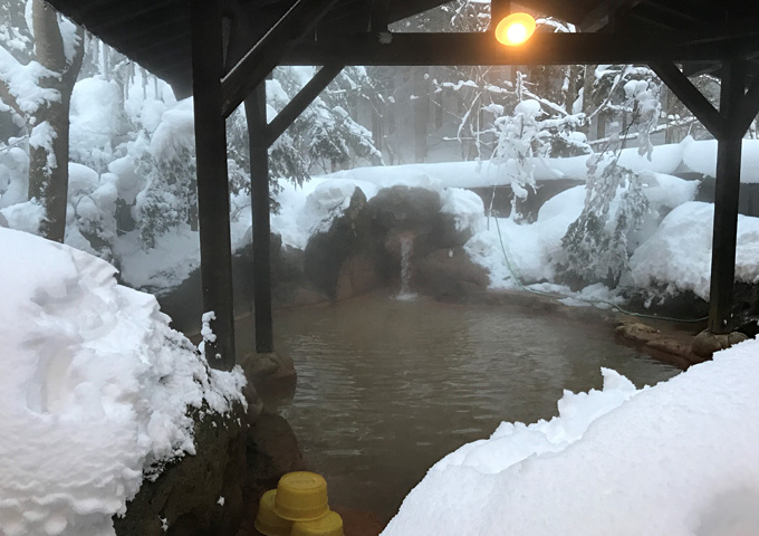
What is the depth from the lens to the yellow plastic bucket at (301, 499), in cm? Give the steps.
Edge pixels: (274, 498), (328, 498)
True size across the line of sight ≈ 24.6 cm
Size in pixels = 328 − 274 = 54 px
Focal length ≈ 600 px
Depth = focal length × true size / size in pixels = 600 × 24.6 / 54 = 273.3 cm
